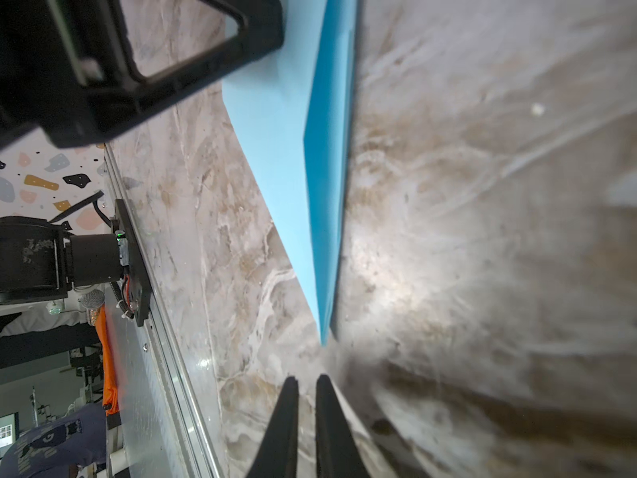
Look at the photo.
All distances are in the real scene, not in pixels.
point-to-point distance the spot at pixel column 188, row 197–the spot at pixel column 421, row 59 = 183 millimetres
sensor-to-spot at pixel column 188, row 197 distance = 202 millimetres
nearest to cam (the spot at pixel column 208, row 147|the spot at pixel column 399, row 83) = The spot at pixel column 399, row 83
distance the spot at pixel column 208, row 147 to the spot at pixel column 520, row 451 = 191 millimetres
